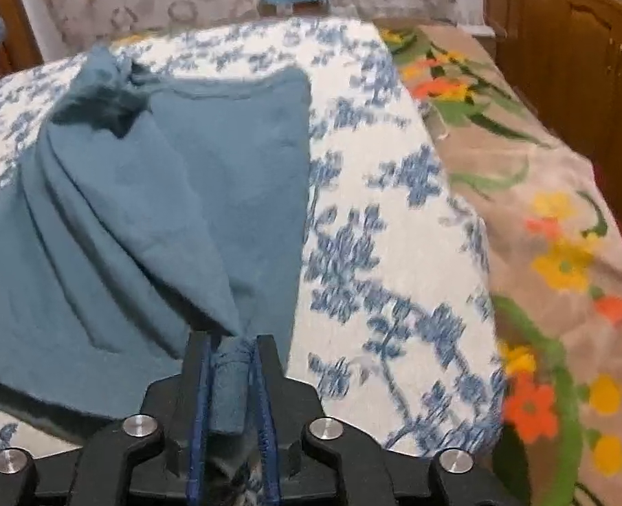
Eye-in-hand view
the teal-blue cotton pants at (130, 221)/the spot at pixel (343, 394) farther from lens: The teal-blue cotton pants at (130, 221)
